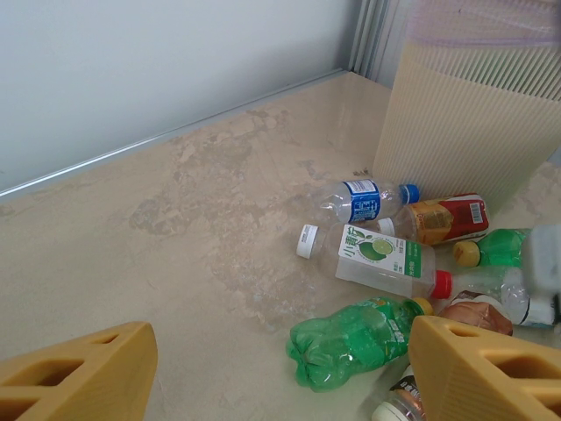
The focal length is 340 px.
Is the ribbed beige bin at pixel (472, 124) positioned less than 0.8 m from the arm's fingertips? Yes.
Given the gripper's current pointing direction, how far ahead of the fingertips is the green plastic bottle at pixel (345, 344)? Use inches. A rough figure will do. The green plastic bottle at pixel (345, 344): 6 in.
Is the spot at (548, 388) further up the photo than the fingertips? No.
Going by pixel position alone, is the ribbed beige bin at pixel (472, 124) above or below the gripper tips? The ribbed beige bin at pixel (472, 124) appears above the gripper tips in the picture.
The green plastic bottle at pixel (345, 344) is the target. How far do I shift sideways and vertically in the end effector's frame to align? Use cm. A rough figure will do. Go 6 cm to the right and 16 cm down.
